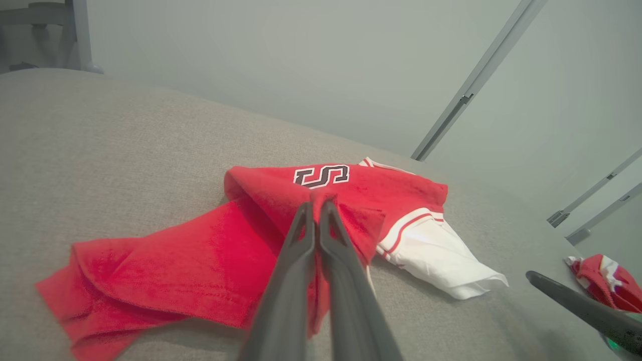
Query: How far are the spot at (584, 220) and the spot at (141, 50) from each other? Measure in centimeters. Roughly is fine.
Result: The straight-line distance between the spot at (584, 220) and the spot at (141, 50) is 170 cm.
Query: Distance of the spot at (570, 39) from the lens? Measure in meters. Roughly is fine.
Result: In this image, the depth of the spot at (570, 39) is roughly 0.63 m.
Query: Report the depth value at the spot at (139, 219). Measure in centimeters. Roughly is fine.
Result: In this image, the depth of the spot at (139, 219) is roughly 19 cm.
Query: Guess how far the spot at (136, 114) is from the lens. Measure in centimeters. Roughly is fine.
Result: The estimated depth of the spot at (136, 114) from the camera is 28 cm.
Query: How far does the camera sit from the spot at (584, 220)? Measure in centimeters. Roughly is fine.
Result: Seen from the camera, the spot at (584, 220) lies at a depth of 102 cm.
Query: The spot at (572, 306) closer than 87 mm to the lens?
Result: No.
